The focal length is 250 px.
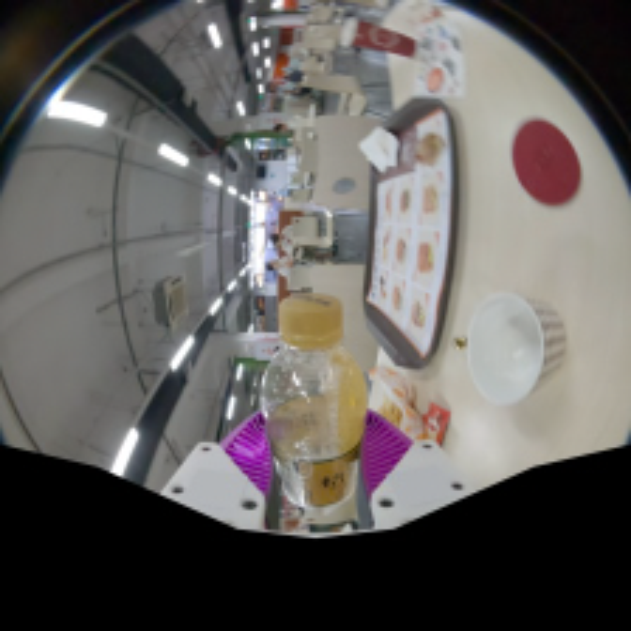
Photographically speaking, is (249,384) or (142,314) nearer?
(142,314)

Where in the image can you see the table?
(578,423)

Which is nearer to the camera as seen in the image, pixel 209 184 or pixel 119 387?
pixel 119 387

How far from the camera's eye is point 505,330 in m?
0.161

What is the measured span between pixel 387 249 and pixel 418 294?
0.149 m

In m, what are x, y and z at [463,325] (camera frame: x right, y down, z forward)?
(0.182, 0.014, 0.267)

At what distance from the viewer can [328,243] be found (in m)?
2.942

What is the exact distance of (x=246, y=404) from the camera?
8015mm

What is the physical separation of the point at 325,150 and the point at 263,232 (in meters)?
7.329

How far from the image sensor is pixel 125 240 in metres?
2.828

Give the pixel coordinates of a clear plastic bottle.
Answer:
(314, 395)

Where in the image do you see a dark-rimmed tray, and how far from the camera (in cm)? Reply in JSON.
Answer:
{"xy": [412, 232], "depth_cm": 36.9}

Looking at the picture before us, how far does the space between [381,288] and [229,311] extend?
7739 mm

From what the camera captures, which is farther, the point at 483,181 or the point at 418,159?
the point at 418,159

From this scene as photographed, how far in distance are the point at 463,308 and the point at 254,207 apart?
26.048 ft

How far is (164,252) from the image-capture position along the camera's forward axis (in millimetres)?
4196

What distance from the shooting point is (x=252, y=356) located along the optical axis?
7.383 metres

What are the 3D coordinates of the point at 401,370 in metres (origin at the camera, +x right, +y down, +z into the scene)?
(0.157, 0.105, 0.433)

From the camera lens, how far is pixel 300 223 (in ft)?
11.812

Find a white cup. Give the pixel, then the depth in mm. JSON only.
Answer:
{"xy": [502, 347], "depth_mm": 165}

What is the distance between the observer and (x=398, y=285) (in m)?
0.434
